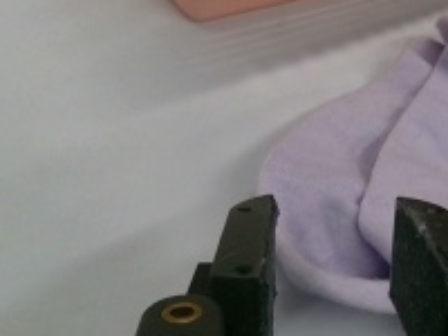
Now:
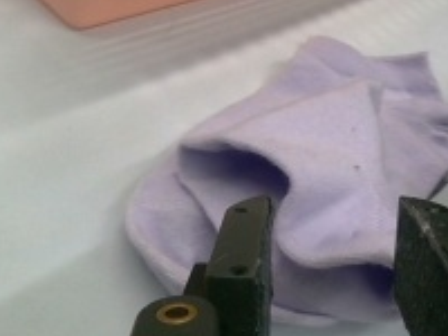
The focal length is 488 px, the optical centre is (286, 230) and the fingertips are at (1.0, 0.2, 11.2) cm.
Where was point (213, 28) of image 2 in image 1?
[320, 25]
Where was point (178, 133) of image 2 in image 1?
[284, 123]
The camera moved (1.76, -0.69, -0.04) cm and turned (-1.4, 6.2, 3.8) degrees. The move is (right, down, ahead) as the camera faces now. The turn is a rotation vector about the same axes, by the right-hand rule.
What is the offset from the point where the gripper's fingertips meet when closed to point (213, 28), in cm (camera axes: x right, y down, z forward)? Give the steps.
Same point in image 1: (320, 25)
Lens distortion: small
Corrected for the turn = (320, 25) rotated by (1.4, -6.2, -3.8) degrees = (253, 11)
Shift in x = 253 - 213 = 40 px
Pixels from centre = 253 - 286 = -33 px
Depth = (focal length * move right - pixels from centre * move ahead) / shift = (488 * 1.76 - (-33) * (-0.04)) / 40 = (858.88 - 1.32) / 40 = 857.56 / 40 = 21.4 cm
Right of the camera = (x - centre x) * depth / focal length = (213 - 286) * 21.4 / 488 = -3.2 cm
Down from the camera = (y - centre y) * depth / focal length = (28 - 230) * 21.4 / 488 = -8.9 cm
Offset = (right, down, depth) - fingertips = (-3.2, -8.9, 21.4) - (1.0, 0.2, 11.2) = (-4.2, -9.1, 10.2) cm
Between the fingers? no
